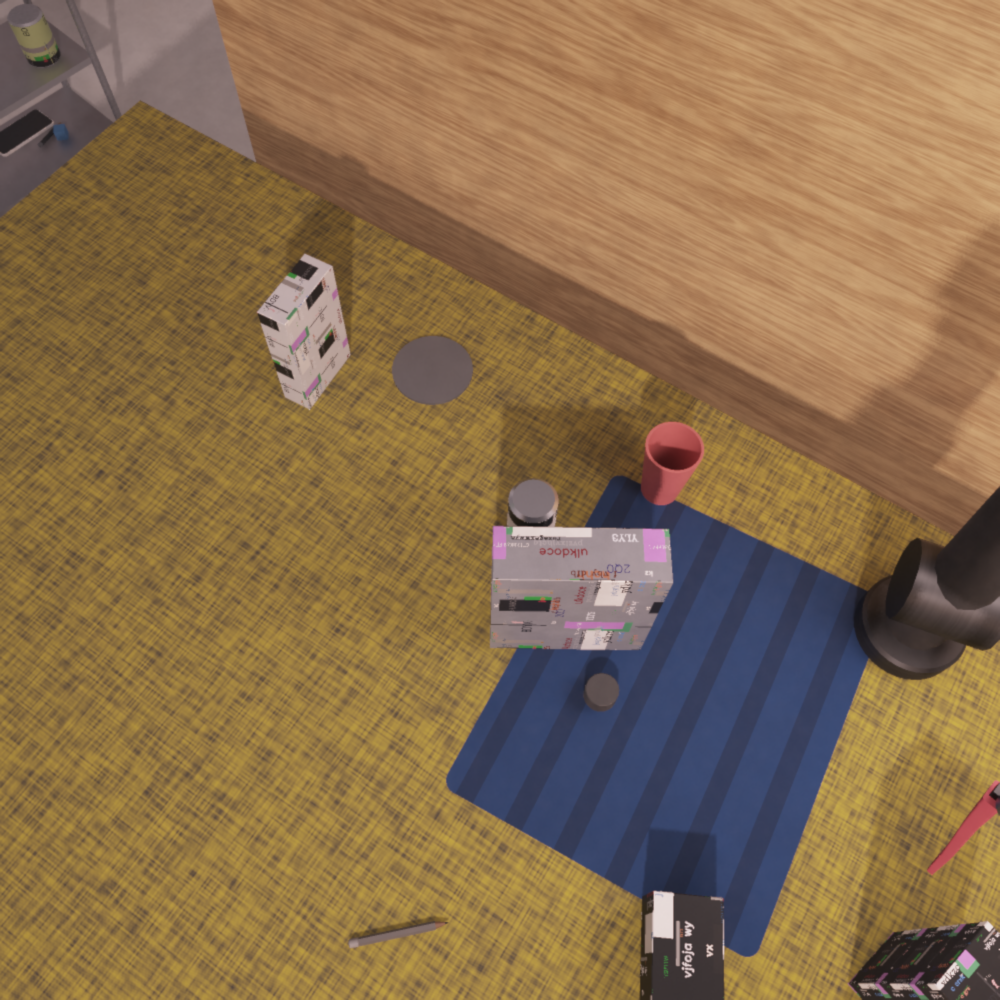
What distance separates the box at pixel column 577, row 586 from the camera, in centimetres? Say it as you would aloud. ninety-one centimetres
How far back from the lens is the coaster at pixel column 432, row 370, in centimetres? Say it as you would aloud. one hundred twenty-four centimetres
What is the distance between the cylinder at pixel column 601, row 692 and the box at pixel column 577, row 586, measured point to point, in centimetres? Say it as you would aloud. eighteen centimetres
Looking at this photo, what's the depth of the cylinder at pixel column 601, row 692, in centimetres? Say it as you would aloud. one hundred three centimetres
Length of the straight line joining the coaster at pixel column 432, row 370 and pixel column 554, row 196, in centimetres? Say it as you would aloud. thirty-five centimetres
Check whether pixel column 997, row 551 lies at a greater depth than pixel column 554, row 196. no
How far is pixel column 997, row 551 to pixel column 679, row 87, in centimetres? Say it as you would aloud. sixty-four centimetres
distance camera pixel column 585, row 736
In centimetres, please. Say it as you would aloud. one hundred three centimetres
